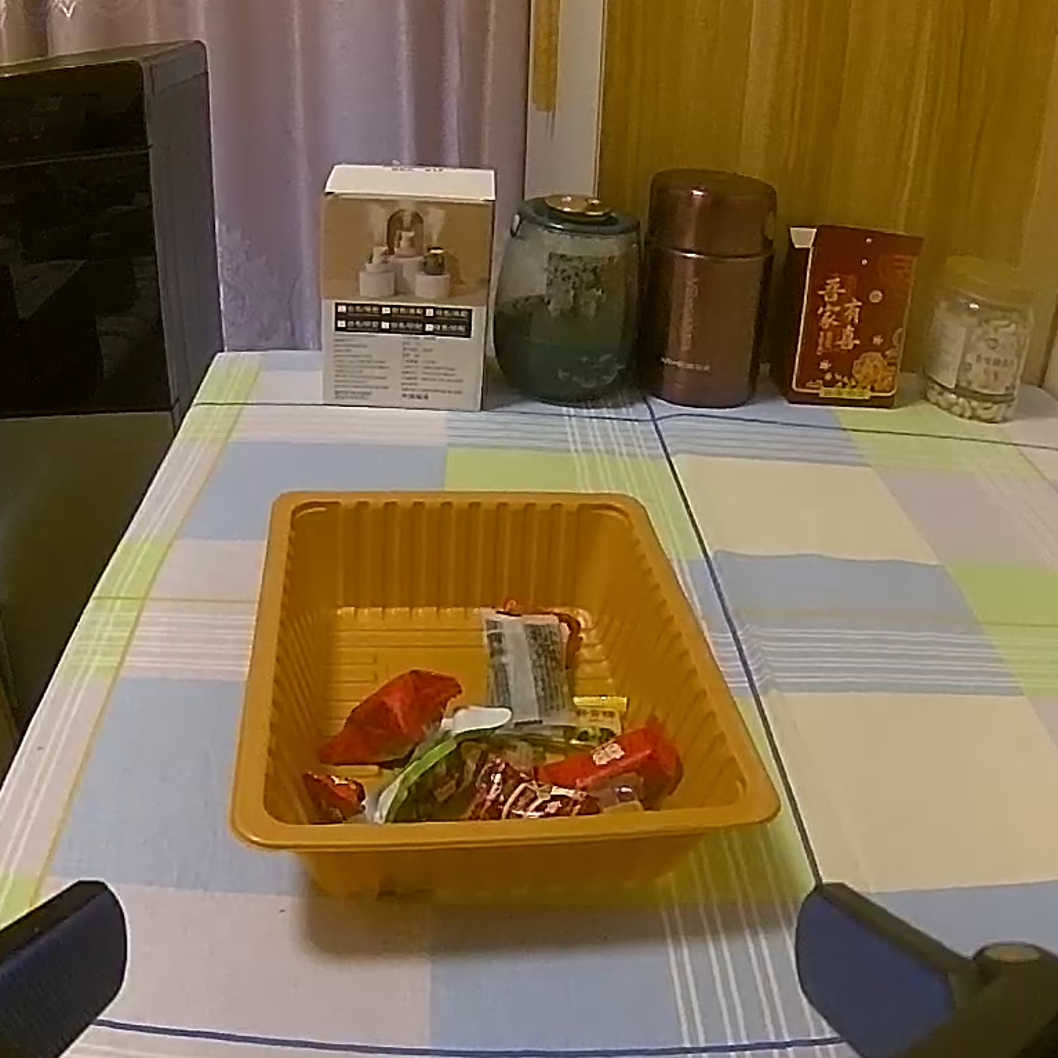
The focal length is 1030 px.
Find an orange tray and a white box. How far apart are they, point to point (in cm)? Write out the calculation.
Orange tray: pixel (378, 586), depth ≈ 59.5 cm
White box: pixel (402, 324), depth ≈ 79.2 cm
Gap across the image ≈ 21.9 cm
Depth gap = 79.2 - 59.5 = 19.7 cm
Distance = √(gap across the image² + depth gap²) = √(21.9² + 19.7²) = 29.5 cm
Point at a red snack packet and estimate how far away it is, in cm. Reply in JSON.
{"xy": [408, 705], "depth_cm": 47.1}
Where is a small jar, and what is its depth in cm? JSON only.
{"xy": [984, 306], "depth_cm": 81.4}
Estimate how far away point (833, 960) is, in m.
0.122
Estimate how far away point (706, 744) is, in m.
0.441
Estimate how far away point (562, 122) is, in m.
1.047
